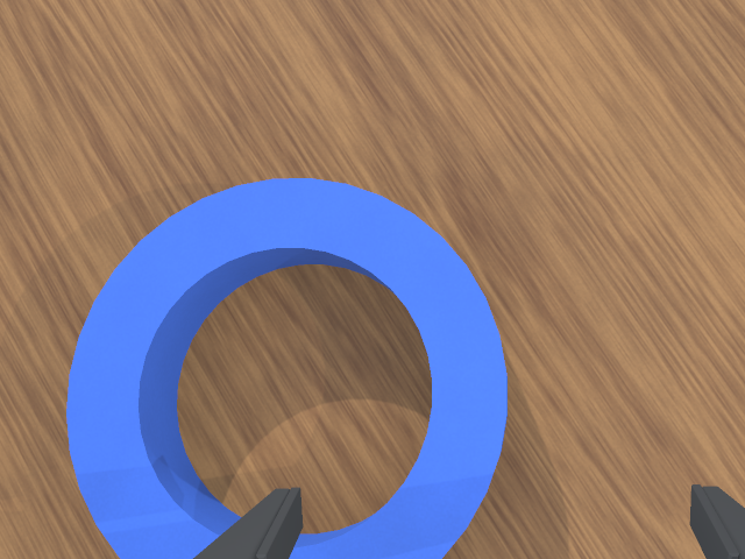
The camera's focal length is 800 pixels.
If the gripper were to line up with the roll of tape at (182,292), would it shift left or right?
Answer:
left
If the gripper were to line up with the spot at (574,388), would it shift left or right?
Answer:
right
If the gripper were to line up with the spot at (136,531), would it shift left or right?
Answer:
left
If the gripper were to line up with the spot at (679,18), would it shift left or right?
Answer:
right
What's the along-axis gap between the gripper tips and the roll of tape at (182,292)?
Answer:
3.9 cm
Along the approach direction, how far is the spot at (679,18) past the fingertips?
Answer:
8.8 cm
